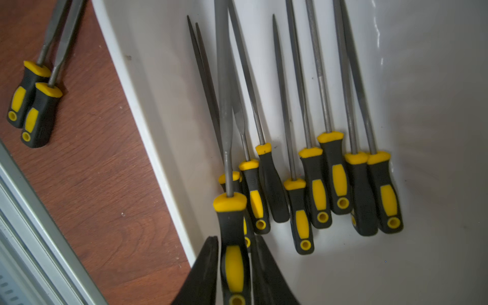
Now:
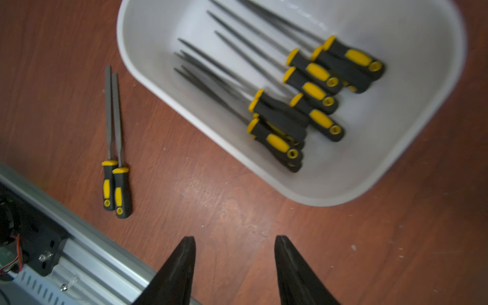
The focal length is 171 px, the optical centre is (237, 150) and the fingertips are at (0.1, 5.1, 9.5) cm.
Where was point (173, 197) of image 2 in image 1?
[105, 165]
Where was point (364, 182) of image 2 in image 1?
out of view
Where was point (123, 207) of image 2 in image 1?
[33, 136]
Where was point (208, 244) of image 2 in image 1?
[118, 231]
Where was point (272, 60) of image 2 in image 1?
[308, 119]
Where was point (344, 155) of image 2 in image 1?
[298, 268]
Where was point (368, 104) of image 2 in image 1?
[357, 247]
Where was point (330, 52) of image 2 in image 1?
[369, 170]
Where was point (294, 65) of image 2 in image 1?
[323, 149]
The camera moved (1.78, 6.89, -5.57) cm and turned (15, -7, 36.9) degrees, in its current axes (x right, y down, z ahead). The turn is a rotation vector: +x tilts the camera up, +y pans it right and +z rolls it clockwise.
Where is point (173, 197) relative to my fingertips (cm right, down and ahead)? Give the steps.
In image 1: (105, 165)
Lens distortion: small
Without the rotation = (105, 165) rotated by (-15, 7, -36.9) degrees = (171, 282)
Disparity in y = 282 − 197 = 85 px
Pixels from centre = 282 − 150 = 132 px
Depth = (focal length × move down − pixels from centre × move ahead) ÷ disparity = (171 × 6.89 − 132 × (-5.57)) ÷ 85 = (1178.19 − (-735.24)) ÷ 85 = 1913.43 ÷ 85 = 22.5 cm
Right of the camera ≈ -8.4 cm
Down from the camera ≈ 5.8 cm
From the fingertips = (right, down, depth) − fingertips = (-8.4, 5.8, 22.5) − (0.1, 5.1, 9.5) = (-8.5, 0.7, 13.0) cm
Between the fingers? no
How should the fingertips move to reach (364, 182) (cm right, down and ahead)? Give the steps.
In image 1: out of view, so can't triangulate
Estimated depth ≈ 12.3 cm
Right of the camera ≈ 9.1 cm
Down from the camera ≈ 2.1 cm
From the fingertips = (right, down, depth) − fingertips = (9.1, 2.1, 12.3) − (0.1, 5.1, 9.5) = (9.0, -3.0, 2.8) cm
Between the fingers? no
